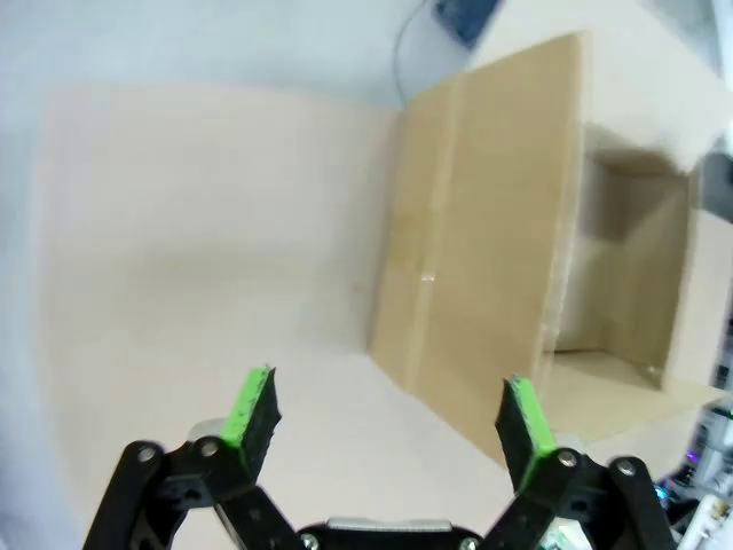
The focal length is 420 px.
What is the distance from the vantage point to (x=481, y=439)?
225mm

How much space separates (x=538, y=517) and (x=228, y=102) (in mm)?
375

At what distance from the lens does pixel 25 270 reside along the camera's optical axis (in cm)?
29.9

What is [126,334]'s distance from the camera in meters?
0.341

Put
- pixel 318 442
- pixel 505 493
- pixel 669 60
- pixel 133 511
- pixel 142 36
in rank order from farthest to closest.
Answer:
pixel 505 493, pixel 318 442, pixel 142 36, pixel 669 60, pixel 133 511

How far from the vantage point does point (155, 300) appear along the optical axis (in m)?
0.346

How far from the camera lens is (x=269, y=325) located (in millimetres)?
384

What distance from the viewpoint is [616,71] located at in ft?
0.907

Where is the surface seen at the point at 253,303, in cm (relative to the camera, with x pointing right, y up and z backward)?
(-10.5, -2.0, -37.6)

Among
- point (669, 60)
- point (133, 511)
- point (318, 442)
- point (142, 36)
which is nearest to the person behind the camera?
point (133, 511)

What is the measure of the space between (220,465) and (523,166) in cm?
20.3

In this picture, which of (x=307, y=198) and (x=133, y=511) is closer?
(x=133, y=511)

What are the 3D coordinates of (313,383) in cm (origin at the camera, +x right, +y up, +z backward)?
(-5.4, -10.2, -40.7)

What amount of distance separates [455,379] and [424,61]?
324 mm

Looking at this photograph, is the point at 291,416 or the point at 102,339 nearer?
the point at 102,339

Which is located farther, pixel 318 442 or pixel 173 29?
pixel 318 442

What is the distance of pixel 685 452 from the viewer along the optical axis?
2.419 feet

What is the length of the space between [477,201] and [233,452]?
0.213 m

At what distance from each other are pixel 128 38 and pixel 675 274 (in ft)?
2.097

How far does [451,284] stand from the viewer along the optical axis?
0.916ft

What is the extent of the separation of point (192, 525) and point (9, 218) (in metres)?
0.375

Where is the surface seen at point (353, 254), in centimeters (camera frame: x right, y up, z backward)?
(-1.3, 2.5, -40.0)

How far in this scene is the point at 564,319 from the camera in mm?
496
